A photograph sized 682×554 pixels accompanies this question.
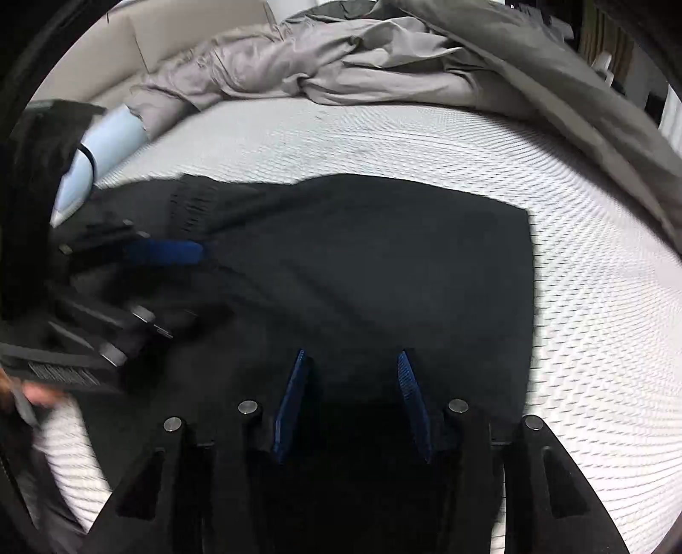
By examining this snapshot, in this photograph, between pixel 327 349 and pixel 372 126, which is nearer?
pixel 327 349

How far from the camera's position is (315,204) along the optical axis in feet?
0.76

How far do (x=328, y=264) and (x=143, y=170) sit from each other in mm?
510

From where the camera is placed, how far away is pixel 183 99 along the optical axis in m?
0.49

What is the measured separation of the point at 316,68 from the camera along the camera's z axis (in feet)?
1.32

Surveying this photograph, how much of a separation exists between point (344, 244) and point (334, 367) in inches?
3.80

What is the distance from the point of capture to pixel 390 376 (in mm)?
138

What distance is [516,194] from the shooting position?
0.766ft

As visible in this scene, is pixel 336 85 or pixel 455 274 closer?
pixel 455 274

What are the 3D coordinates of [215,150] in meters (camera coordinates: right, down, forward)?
(-0.226, -0.233, 0.351)

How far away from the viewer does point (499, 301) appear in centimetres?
16.2

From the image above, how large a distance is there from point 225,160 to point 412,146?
0.881 feet

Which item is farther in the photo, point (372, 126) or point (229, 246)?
point (372, 126)

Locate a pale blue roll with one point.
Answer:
[102,145]

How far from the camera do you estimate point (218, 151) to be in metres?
0.35

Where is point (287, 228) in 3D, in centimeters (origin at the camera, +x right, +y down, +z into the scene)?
(-5.3, -5.1, 21.5)

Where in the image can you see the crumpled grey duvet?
(341,56)

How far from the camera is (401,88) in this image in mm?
372

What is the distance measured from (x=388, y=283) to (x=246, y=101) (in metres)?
0.67
